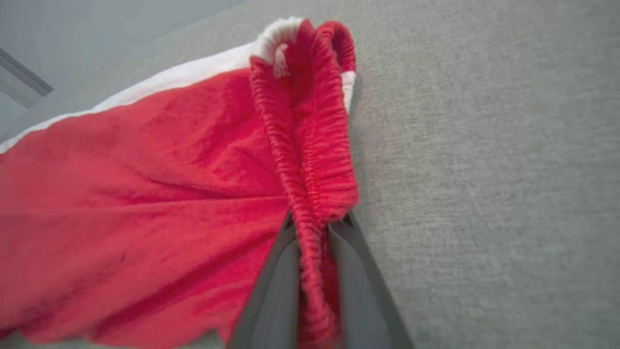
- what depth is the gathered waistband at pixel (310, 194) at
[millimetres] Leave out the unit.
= 91
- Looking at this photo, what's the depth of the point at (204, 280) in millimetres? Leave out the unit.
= 101
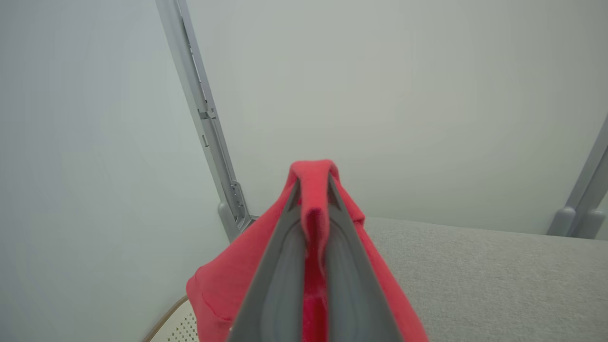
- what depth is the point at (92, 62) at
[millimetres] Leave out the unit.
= 370
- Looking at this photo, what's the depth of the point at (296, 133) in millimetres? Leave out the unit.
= 688
